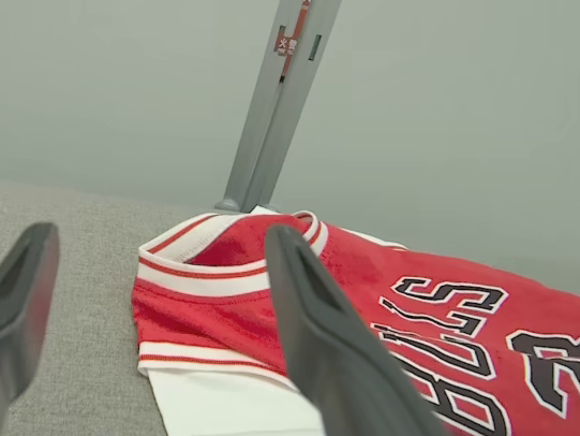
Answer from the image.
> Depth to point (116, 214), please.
Estimated at 41.0 centimetres.
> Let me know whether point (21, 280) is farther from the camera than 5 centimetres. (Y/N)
Y
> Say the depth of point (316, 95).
76.9 centimetres from the camera.
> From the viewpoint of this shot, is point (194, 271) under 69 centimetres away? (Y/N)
Y
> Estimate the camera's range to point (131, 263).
Roughly 34.8 centimetres.
